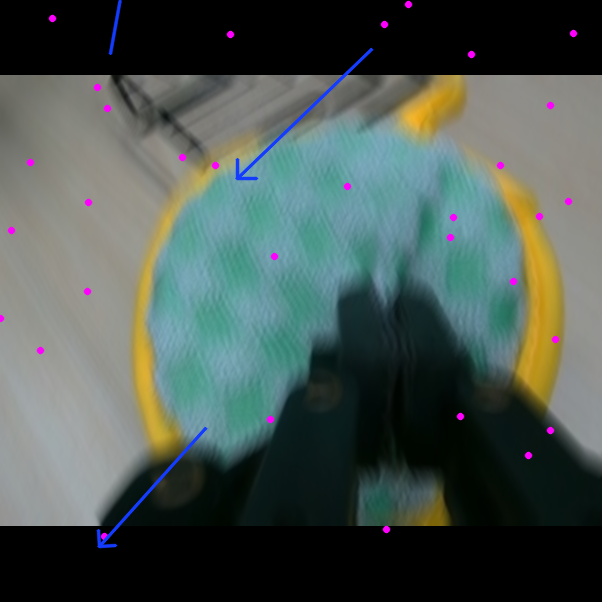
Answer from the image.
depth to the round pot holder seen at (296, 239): 14 cm
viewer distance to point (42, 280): 27 cm
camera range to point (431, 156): 15 cm
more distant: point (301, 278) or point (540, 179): point (540, 179)
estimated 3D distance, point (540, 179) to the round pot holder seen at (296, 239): 21 cm
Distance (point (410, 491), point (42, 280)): 25 cm
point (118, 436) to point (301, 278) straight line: 14 cm
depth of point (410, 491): 10 cm
